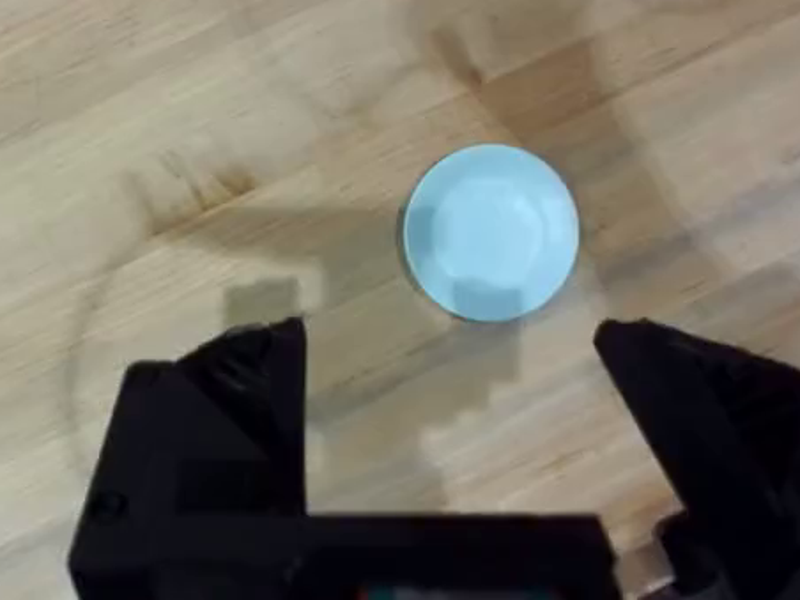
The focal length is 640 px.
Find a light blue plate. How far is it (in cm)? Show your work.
Position in the image: (489, 234)
Edge pixels: (427, 170), (553, 297)
Size in the image = √((553 - 427)² + (297 - 170)²) = 179 px
Actual size ≈ 11.7 cm
Depth = focal length × actual size / size in the image = 640 × 11.7 / 179 = 41.8 cm
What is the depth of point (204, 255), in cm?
41.8
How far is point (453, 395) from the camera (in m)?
0.428
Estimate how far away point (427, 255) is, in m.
0.419
